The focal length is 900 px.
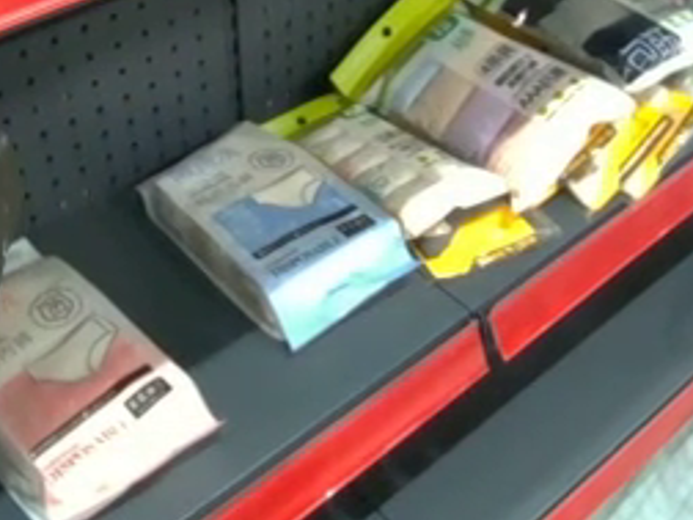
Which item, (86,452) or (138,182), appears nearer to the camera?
(86,452)

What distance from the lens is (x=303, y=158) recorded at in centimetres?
74.2

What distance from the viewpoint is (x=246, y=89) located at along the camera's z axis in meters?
0.82

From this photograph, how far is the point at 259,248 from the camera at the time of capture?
658 mm

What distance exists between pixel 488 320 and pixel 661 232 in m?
0.21

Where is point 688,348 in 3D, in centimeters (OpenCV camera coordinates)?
(43.4, 11.1, 117.2)

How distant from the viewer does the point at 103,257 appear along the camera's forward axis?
0.71 metres

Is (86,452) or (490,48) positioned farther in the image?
(490,48)

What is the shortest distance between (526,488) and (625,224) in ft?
1.33

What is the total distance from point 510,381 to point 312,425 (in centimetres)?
55.7

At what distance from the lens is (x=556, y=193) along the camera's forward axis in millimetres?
764

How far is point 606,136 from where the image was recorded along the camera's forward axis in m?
0.74

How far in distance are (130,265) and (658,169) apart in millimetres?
445

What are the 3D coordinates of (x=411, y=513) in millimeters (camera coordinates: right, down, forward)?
(70, 281, 1020)

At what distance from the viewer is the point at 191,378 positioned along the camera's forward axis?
63.3 centimetres

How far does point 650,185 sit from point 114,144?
45.6cm

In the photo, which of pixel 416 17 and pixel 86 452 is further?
pixel 416 17

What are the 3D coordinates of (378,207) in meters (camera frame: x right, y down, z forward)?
(0.024, -0.041, 0.704)

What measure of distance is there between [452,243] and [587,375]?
49.9 centimetres

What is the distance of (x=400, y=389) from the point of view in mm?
648

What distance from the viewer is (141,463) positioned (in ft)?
1.84
